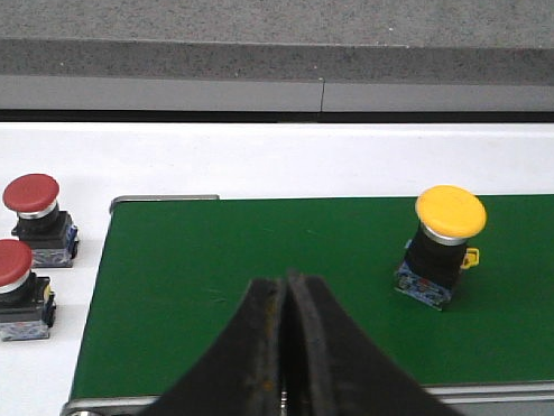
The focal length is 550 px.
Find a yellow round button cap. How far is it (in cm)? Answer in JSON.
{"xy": [446, 209], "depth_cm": 31.5}
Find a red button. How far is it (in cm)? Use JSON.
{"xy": [1, 262], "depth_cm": 35.3}
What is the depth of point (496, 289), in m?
0.36
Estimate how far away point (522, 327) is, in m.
0.34
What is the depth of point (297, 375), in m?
0.10
